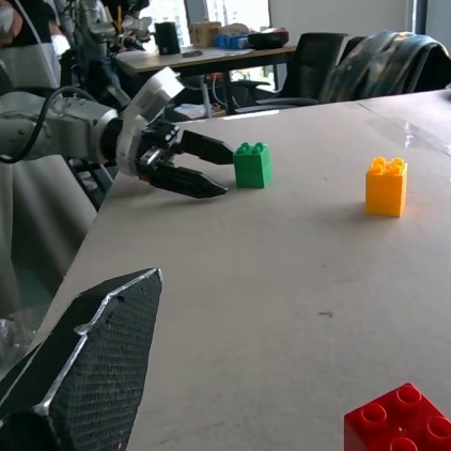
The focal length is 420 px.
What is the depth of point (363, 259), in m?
0.308
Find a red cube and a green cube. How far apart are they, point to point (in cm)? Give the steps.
Red cube: at (402, 446), depth ~ 13.9 cm
Green cube: at (252, 158), depth ~ 43.4 cm
Gap in the image plane ~ 16.2 cm
Depth gap = 43.4 - 13.9 = 29.5 cm
Total distance = sqrt(gap in the image plane**2 + depth gap**2) = sqrt(16.2**2 + 29.5**2) = 33.7 cm
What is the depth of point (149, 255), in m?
0.347
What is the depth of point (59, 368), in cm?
6.1
